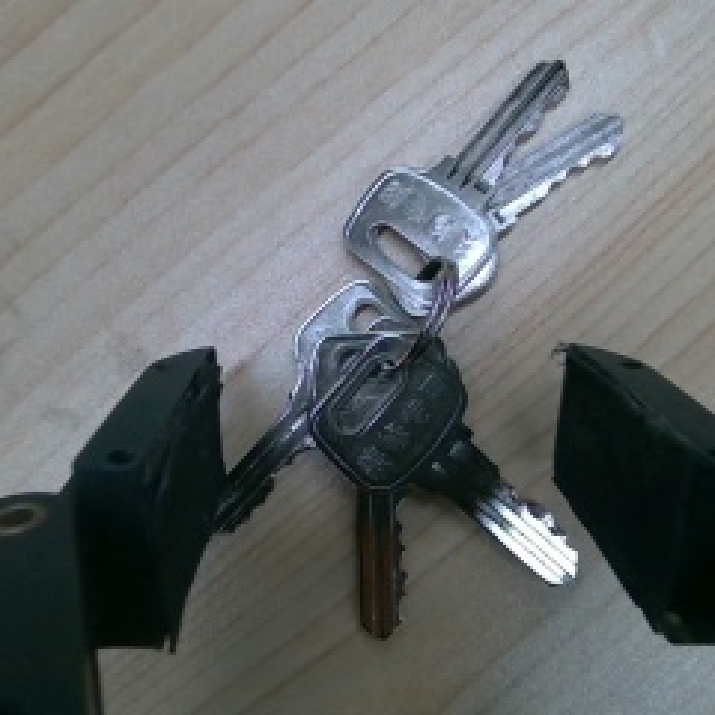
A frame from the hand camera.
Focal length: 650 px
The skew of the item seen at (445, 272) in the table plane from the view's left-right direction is 68 deg.
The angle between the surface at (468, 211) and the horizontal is 3 deg.
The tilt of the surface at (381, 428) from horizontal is 5 deg.
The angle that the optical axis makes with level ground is 85 deg.
